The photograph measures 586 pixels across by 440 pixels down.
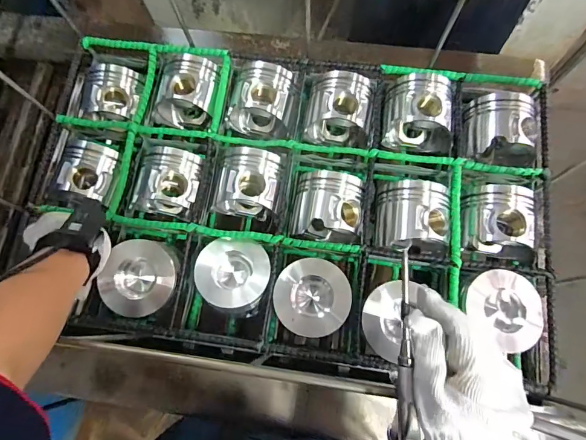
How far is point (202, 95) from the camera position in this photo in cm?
62.8

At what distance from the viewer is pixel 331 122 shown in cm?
63.0

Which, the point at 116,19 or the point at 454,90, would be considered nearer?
the point at 454,90

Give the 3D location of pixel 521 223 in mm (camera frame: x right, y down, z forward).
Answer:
(324, 6, 534)

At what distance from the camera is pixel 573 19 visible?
1101 millimetres

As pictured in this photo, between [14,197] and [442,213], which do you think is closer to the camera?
[442,213]

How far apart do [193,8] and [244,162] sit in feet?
3.095

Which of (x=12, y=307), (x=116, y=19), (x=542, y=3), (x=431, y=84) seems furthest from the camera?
(x=542, y=3)

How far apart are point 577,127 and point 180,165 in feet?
4.914

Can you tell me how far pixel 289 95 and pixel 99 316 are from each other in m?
0.465

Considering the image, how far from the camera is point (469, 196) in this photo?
583 mm

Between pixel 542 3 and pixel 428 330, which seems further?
pixel 542 3

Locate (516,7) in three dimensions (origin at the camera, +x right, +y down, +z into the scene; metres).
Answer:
(0.467, -0.444, 0.786)

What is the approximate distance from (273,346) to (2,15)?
821 millimetres

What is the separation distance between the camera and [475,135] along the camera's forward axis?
24.06 inches

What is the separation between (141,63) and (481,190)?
2.103 feet

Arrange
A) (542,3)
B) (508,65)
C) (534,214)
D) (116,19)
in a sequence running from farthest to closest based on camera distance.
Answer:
(542,3)
(116,19)
(508,65)
(534,214)

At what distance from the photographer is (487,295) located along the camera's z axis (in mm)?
524

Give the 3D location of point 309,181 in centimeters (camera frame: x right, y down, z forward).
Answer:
(2.5, -6.0, 57.7)

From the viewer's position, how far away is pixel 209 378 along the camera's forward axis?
57.2 cm

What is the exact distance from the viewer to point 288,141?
591 millimetres

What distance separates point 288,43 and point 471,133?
370mm

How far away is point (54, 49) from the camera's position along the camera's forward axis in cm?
78.4
